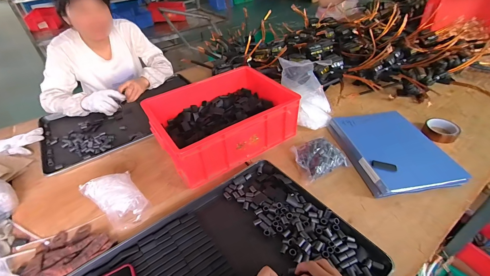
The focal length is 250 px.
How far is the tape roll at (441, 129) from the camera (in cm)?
80.0
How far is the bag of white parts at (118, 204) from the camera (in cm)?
63.4
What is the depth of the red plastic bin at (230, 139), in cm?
80.7
